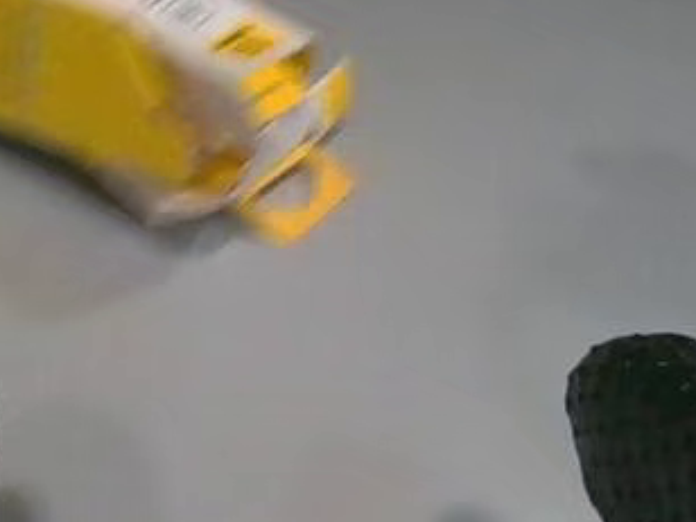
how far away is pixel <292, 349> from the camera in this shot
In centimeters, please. 18
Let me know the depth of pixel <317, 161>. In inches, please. 10
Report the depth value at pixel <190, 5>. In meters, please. 0.26
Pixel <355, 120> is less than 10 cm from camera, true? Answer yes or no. no
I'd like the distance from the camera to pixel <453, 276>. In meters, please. 0.22
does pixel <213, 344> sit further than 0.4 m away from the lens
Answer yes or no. no
